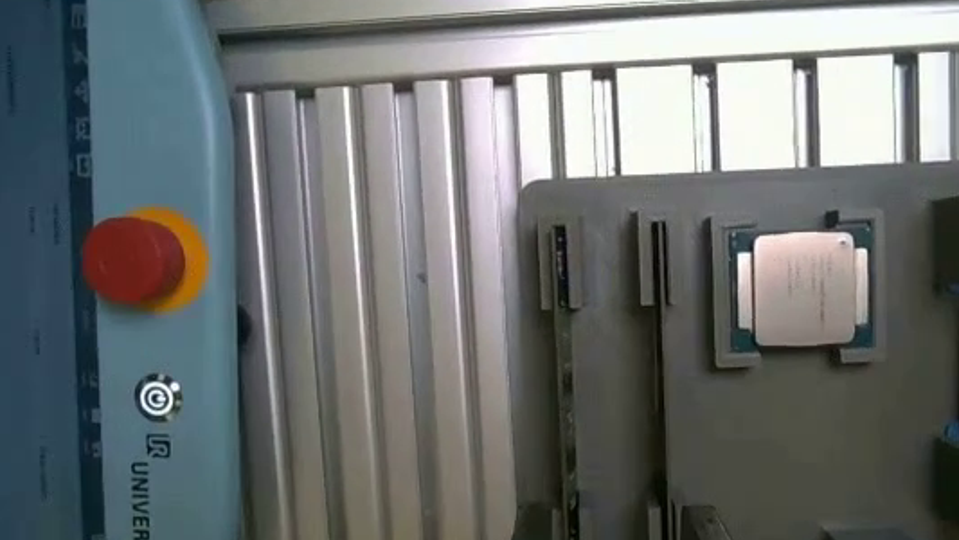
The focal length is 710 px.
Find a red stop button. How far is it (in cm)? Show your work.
Location: (132, 256)
Edge pixels: (133, 218), (133, 303)
Apparent span = 303 - 218 = 85 px
Real span ≈ 2.8 cm
Depth = focal length * real span / apparent span = 710 * 2.8 / 85 = 23.4 cm
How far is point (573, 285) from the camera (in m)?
0.260
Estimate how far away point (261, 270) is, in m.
0.294
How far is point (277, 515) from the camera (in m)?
0.300
